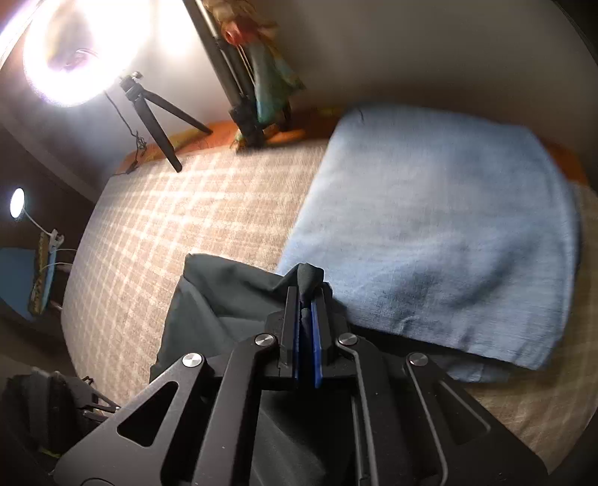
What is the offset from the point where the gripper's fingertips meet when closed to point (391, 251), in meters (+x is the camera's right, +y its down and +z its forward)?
(0.065, -0.028, 0.026)

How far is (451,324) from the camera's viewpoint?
0.115m

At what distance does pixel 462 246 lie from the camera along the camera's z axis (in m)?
0.131

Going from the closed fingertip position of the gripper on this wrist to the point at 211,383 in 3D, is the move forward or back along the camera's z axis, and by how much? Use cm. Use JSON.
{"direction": "back", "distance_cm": 6.8}

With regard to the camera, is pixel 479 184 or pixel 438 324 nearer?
pixel 438 324

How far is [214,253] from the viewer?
0.833 feet

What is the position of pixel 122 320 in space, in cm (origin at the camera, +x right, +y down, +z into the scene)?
(-28.6, 13.0, 27.1)

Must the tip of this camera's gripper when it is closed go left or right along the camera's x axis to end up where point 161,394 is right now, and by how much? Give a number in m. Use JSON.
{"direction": "left", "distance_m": 0.044}

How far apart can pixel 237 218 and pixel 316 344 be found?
0.692 feet

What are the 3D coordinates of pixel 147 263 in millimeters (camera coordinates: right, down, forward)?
(-236, 36, 296)

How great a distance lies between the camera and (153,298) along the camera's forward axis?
26.4 centimetres

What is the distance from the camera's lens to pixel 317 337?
0.081 meters

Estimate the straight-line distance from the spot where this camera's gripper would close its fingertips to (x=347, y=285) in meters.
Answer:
0.042

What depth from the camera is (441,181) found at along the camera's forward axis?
0.160 metres

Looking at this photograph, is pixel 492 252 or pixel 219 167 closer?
pixel 492 252

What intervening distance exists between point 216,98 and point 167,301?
12.89 inches

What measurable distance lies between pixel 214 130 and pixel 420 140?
0.360 metres

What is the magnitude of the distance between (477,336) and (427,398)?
0.322 ft

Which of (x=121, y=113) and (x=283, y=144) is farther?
(x=121, y=113)

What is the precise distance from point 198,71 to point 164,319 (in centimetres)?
36.7

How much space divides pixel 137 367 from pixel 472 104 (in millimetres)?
586

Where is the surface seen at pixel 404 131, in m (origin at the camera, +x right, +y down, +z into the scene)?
(0.108, -0.112, 0.199)

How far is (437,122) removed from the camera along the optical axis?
18.6 centimetres

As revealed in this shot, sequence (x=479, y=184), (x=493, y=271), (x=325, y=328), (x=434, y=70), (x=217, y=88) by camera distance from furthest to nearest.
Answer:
(x=217, y=88), (x=434, y=70), (x=479, y=184), (x=493, y=271), (x=325, y=328)

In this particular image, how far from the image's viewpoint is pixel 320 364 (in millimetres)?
70

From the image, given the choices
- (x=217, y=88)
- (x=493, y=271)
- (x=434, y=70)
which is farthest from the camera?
(x=217, y=88)

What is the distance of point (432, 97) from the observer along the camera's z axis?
0.721 feet
